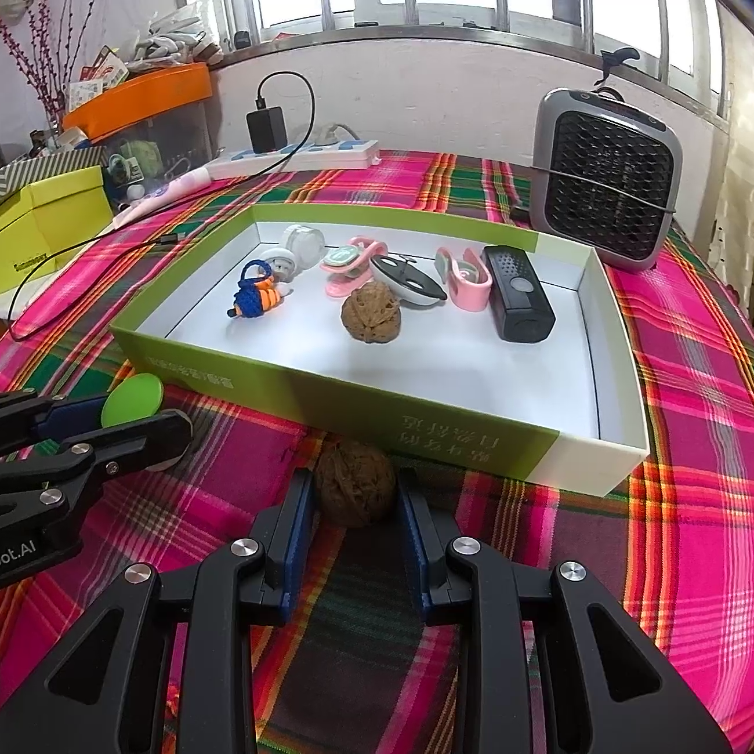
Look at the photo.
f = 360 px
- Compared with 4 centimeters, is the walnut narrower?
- yep
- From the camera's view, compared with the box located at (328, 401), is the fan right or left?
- right
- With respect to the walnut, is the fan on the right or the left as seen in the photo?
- right
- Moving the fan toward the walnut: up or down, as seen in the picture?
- down
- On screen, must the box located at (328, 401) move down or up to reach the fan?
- up
